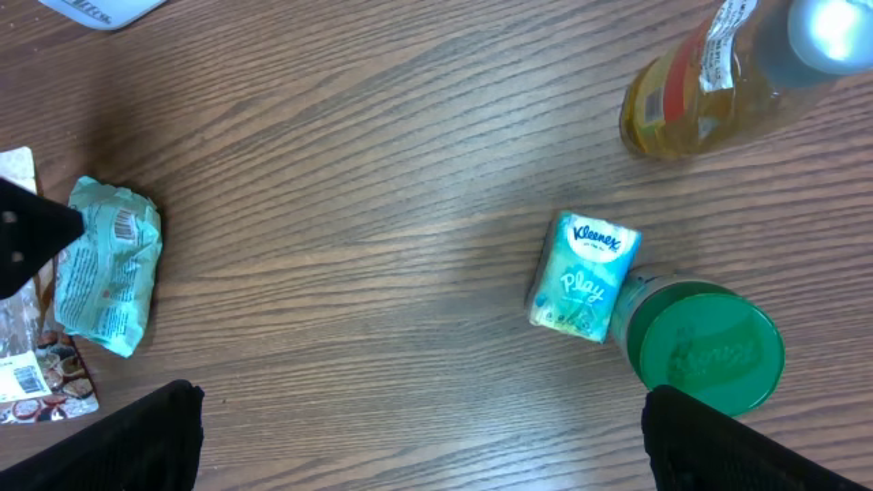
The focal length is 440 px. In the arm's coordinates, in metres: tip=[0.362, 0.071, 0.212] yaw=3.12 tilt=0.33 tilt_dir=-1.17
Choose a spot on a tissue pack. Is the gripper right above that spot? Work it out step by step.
Tissue pack: pixel (589, 250)
Where the gripper would land: (478, 254)
Offset right in the image: about 0.069 m
Offset up in the image: about 0.009 m
Image right, in the arm's axes = (cos(yaw), sin(yaw)) = (cos(3.12), sin(3.12)) = (-1.000, 0.022)
Image up, in the arm's axes = (-sin(yaw), cos(yaw)) = (-0.022, -1.000)
Move = offset right * image right + offset up * image up = 0.069 * (-1.000, 0.022) + 0.009 * (-0.022, -1.000) = (-0.069, -0.007) m
New position = tip + move = (0.362, 0.071) + (-0.069, -0.007) = (0.293, 0.064) m
Length of the move = sqrt((-0.069)^2 + (-0.007)^2) = 0.069 m
Lined up (within 0.02 m)? 0.069 >= 0.02, so no
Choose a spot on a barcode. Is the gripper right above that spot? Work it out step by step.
Barcode: pixel (25, 374)
Where the gripper would land: (478, 254)
Offset right in the image: about -0.361 m
Offset up in the image: about -0.104 m
Image right, in the arm's axes = (cos(yaw), sin(yaw)) = (cos(3.12), sin(3.12)) = (-1.000, 0.022)
Image up, in the arm's axes = (-sin(yaw), cos(yaw)) = (-0.022, -1.000)
Move = offset right * image right + offset up * image up = -0.361 * (-1.000, 0.022) + (-0.104) * (-0.022, -1.000) = (0.363, 0.096) m
New position = tip + move = (0.362, 0.071) + (0.363, 0.096) = (0.725, 0.167) m
Length of the move = sqrt(0.363^2 + 0.096^2) = 0.375 m
Lined up (within 0.02 m)? 0.375 >= 0.02, so no
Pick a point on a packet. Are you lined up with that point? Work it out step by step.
Packet: pixel (107, 263)
Where the gripper would land: (478, 254)
Offset right in the image: about -0.284 m
Offset up in the image: about -0.012 m
Image right, in the arm's axes = (cos(yaw), sin(yaw)) = (cos(3.12), sin(3.12)) = (-1.000, 0.022)
Image up, in the arm's axes = (-sin(yaw), cos(yaw)) = (-0.022, -1.000)
Move = offset right * image right + offset up * image up = -0.284 * (-1.000, 0.022) + (-0.012) * (-0.022, -1.000) = (0.284, 0.006) m
New position = tip + move = (0.362, 0.071) + (0.284, 0.006) = (0.646, 0.077) m
Length of the move = sqrt(0.284^2 + 0.006^2) = 0.284 m
Lined up (within 0.02 m)? 0.284 >= 0.02, so no
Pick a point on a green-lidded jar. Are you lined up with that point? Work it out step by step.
Green-lidded jar: pixel (699, 340)
Where the gripper would land: (478, 254)
Offset right in the image: about 0.112 m
Offset up in the image: about -0.027 m
Image right, in the arm's axes = (cos(yaw), sin(yaw)) = (cos(3.12), sin(3.12)) = (-1.000, 0.022)
Image up, in the arm's axes = (-sin(yaw), cos(yaw)) = (-0.022, -1.000)
Move = offset right * image right + offset up * image up = 0.112 * (-1.000, 0.022) + (-0.027) * (-0.022, -1.000) = (-0.111, 0.029) m
New position = tip + move = (0.362, 0.071) + (-0.111, 0.029) = (0.251, 0.100) m
Length of the move = sqrt((-0.111)^2 + 0.029^2) = 0.115 m
Lined up (within 0.02 m)? 0.115 >= 0.02, so no
